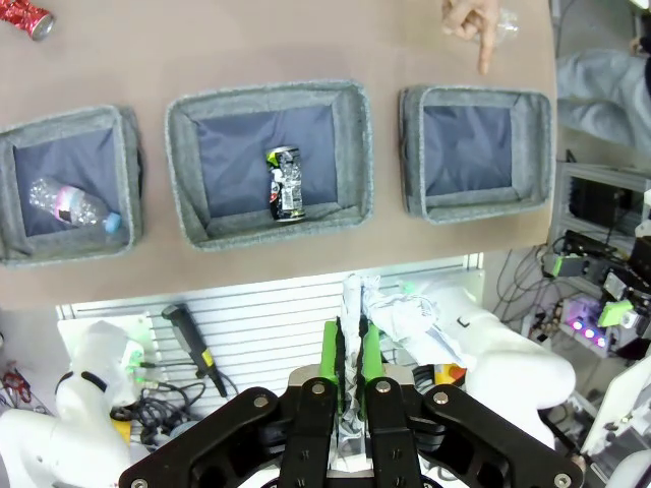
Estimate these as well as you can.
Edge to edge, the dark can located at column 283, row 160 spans 1.8 inches.
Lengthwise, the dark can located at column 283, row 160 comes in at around 4.3 inches.
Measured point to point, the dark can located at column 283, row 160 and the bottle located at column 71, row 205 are 13.4 inches apart.
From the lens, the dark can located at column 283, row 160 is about 20.9 inches away.
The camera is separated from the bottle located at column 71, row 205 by 18.6 inches.
